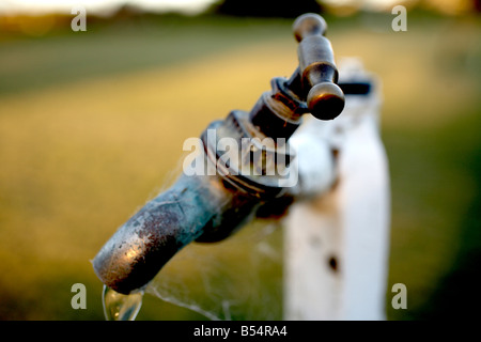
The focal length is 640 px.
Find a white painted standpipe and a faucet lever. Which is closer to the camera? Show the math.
White painted standpipe: pixel (340, 213), depth ≈ 33.2 cm
Faucet lever: pixel (317, 67), depth ≈ 23.1 cm
Comparison: 23.1 < 33.2
Closer to the camera: faucet lever
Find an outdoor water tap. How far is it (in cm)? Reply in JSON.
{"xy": [234, 168], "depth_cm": 24.6}
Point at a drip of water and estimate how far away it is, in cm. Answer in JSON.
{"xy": [121, 305], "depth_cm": 27.5}
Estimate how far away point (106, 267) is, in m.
0.248
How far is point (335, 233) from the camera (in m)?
0.338
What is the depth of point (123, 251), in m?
0.245
